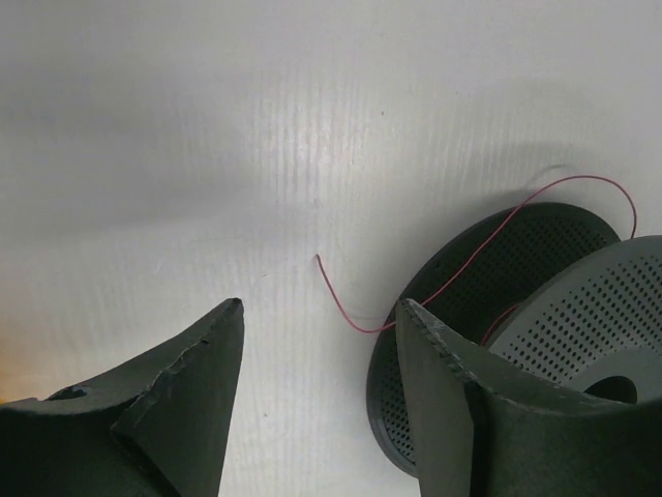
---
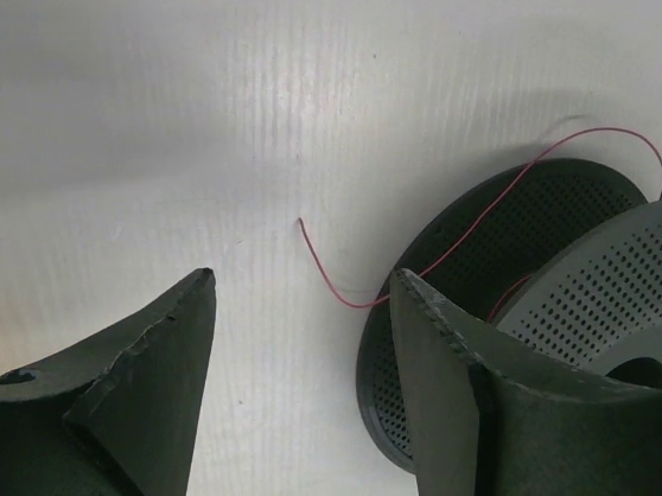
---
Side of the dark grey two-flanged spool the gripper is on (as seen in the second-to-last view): left
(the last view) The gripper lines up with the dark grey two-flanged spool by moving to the right.
